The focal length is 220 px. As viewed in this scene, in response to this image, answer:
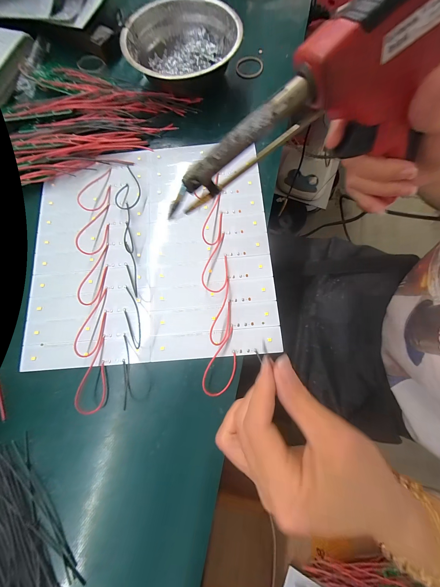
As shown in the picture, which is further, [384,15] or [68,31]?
[68,31]

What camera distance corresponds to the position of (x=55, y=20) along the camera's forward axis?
0.886 ft

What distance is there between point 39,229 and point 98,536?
28.2cm

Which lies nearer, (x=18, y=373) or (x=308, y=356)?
(x=18, y=373)

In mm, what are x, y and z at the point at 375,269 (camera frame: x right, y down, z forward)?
(227, -35, 323)

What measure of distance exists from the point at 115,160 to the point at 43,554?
0.360 meters

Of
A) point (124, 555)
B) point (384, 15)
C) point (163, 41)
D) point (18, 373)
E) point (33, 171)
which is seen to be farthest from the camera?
point (163, 41)

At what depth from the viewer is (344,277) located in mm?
336

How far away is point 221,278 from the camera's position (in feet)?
0.699

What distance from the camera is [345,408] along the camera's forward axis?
31.0cm

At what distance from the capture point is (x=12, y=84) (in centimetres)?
27.8

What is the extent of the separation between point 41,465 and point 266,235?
0.284 meters

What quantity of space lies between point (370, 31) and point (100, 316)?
0.258 meters

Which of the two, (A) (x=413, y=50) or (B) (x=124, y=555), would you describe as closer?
(A) (x=413, y=50)

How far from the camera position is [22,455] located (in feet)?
0.616

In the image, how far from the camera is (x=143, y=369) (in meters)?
0.198

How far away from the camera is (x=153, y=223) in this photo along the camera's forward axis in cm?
23.2

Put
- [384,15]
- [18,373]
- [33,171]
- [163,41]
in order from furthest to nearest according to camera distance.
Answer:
[163,41] > [33,171] > [18,373] > [384,15]

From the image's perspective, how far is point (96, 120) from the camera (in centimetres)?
24.9

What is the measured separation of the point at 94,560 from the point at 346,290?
1.235 feet

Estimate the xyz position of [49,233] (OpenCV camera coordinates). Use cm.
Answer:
(-18.1, -6.3, 23.4)

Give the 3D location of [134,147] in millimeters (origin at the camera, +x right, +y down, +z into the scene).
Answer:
(-98, -166, 252)

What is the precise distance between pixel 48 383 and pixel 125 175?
0.222m
